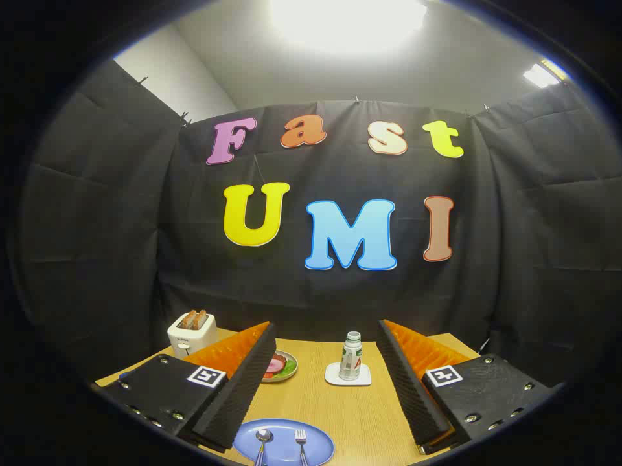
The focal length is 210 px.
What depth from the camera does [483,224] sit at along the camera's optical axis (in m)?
0.549

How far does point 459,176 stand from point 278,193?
62.6cm

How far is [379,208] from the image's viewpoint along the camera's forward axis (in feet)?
2.020

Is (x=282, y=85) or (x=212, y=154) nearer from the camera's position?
(x=212, y=154)

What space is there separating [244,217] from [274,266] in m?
0.208

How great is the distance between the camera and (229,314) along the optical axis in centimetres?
66.2

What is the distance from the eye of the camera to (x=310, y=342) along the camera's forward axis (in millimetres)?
608

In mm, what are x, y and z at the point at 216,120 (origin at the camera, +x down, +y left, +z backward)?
(-565, 428, -741)

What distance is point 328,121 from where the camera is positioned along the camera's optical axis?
66.9 cm

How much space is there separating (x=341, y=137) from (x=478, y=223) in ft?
1.906

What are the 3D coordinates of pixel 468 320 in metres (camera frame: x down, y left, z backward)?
(0.353, -0.550, -0.539)

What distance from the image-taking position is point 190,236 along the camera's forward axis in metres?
0.704

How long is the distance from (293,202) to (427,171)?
46.5 cm

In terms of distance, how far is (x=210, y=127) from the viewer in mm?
740

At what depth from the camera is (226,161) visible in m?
0.710

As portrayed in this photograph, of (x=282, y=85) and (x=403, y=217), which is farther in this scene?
(x=282, y=85)

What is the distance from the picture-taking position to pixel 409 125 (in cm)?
62.7

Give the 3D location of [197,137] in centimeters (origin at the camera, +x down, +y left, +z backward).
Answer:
(-47.9, 50.3, -74.4)

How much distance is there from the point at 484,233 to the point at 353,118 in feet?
2.166

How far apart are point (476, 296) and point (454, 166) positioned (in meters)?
0.540
